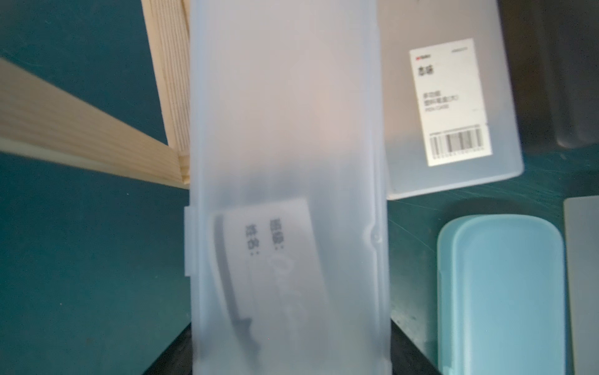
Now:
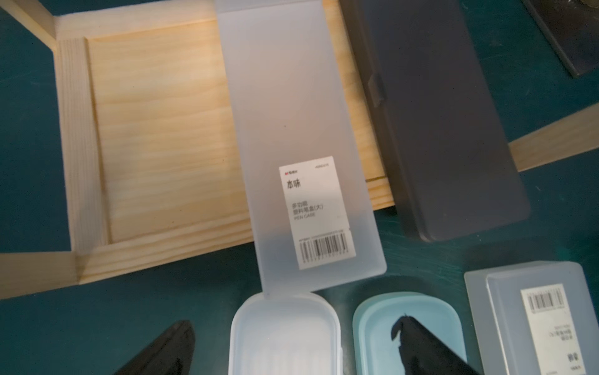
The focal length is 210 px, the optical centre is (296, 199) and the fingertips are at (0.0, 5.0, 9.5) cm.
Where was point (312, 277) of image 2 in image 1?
[442, 174]
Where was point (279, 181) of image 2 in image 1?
[409, 67]
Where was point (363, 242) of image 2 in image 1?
[500, 139]
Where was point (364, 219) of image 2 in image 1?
[503, 114]
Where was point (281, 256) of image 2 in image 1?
[409, 152]
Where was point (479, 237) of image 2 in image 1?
[588, 163]
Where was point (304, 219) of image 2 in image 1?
[436, 111]
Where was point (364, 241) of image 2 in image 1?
[502, 138]
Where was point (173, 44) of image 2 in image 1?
out of view
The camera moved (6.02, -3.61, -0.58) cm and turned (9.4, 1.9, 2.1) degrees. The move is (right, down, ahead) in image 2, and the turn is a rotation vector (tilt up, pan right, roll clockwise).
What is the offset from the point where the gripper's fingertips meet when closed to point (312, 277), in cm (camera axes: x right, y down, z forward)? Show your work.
Same point in image 1: (442, 174)
Lens distortion: small
Without the rotation = (442, 174) rotated by (-9.4, -1.9, -2.1) degrees = (430, 204)
Shift in x = 430 - 312 = 118 px
Pixels from centre = 430 - 296 = 134 px
Depth = (focal length × move right - pixels from centre × move ahead) / shift = (210 × 6.02 - 134 × (-0.58)) / 118 = (1264.2 - (-77.72)) / 118 = 1341.92 / 118 = 11.4 cm
Right of the camera ≈ 0.9 cm
Down from the camera ≈ 3.9 cm
From the fingertips = (right, down, depth) - fingertips = (0.9, 3.9, 11.4) - (0.0, 5.0, 9.5) = (0.9, -1.1, 1.9) cm
Would closing now pinch that exact spot? no
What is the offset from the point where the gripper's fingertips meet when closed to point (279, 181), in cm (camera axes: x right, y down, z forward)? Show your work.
Same point in image 1: (409, 67)
Lens distortion: small
Without the rotation = (409, 67) rotated by (-9.4, -1.9, -2.1) degrees = (388, 109)
Shift in x = 388 - 279 = 109 px
Pixels from centre = 388 - 296 = 92 px
Depth = (focal length × move right - pixels from centre × move ahead) / shift = (210 × 6.02 - 92 × (-0.58)) / 109 = (1264.2 - (-53.36)) / 109 = 1317.56 / 109 = 12.1 cm
Right of the camera = (x - centre x) × depth / focal length = (279 - 296) × 12.1 / 210 = -1.0 cm
Down from the camera = (y - centre y) × depth / focal length = (181 - 199) × 12.1 / 210 = -1.0 cm
From the fingertips = (right, down, depth) - fingertips = (-1.0, -1.0, 12.1) - (0.0, 5.0, 9.5) = (-1.0, -6.0, 2.6) cm
Would closing now pinch that exact spot? no
